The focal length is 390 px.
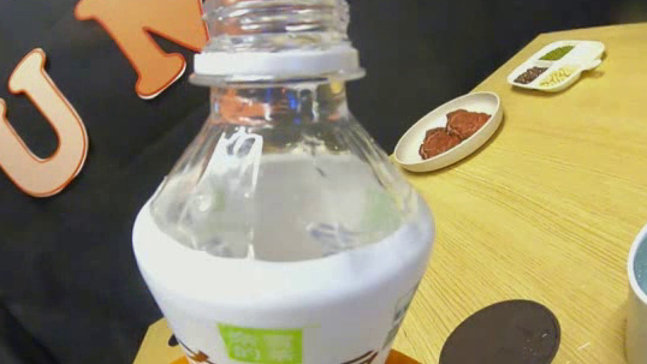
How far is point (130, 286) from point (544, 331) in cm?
78.0

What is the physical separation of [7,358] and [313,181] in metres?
1.003

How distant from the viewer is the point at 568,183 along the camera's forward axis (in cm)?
35.5

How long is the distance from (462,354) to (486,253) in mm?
124

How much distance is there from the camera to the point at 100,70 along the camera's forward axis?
0.647 meters

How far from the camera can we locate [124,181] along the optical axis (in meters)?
0.700

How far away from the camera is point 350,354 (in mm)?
70

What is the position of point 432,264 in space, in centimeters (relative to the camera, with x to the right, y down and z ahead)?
(11.0, 9.5, 37.9)

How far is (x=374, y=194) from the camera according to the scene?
0.233ft

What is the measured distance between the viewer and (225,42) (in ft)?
0.216

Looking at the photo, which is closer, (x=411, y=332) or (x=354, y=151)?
(x=354, y=151)

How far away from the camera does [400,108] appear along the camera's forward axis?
75.6cm

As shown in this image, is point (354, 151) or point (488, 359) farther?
point (488, 359)

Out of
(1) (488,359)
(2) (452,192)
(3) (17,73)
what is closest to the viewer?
(1) (488,359)

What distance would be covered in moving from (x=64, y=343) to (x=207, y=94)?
0.777 m

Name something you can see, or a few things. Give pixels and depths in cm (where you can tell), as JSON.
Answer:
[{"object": "uncapped clear bottle", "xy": [284, 261]}, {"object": "small oval dish", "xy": [448, 131], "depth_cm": 59.9}, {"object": "white divided tray", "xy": [557, 65], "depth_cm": 56.3}, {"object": "dark round coaster", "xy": [498, 346], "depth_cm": 24.6}]

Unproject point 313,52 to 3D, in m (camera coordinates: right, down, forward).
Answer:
(-0.001, -0.026, 0.065)

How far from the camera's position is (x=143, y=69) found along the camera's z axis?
26.04 inches
